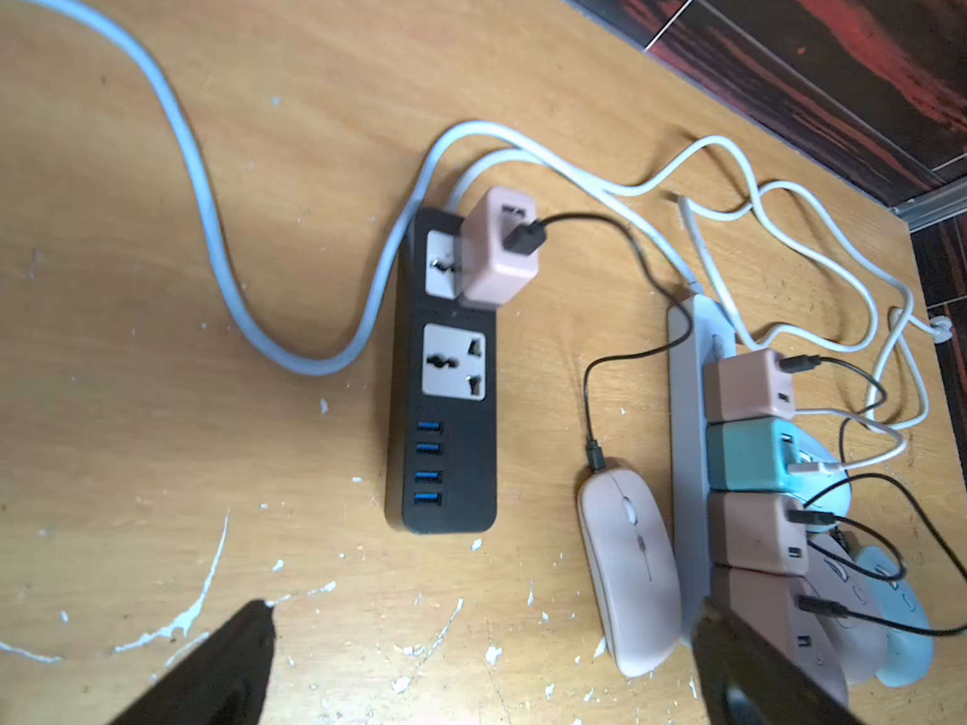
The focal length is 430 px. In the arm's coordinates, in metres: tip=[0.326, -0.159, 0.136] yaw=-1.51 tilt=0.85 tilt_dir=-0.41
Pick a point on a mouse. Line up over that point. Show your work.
Mouse: at (627, 565)
Going straight down, the gripper lands at: (350, 556)
Gap right in the image ≈ 0.156 m
Gap up in the image ≈ -0.009 m
Image right, in the arm's axes = (cos(yaw), sin(yaw)) = (cos(-1.51), sin(-1.51)) = (0.061, -0.998)
Image up, in the arm's axes = (-sin(yaw), cos(yaw)) = (0.998, 0.061)
Move = gap right · image right + gap up · image up = 0.156 · (0.061, -0.998) + (-0.009) · (0.998, 0.061) = (0.001, -0.156) m
Target = tip + move = (0.326, -0.159) + (0.001, -0.156) = (0.327, -0.315) m
Distance to move = √(0.001² + (-0.156)²) = 0.156 m
Lined up before the move (within 0.02 m)? 0.156 ≥ 0.02, so no
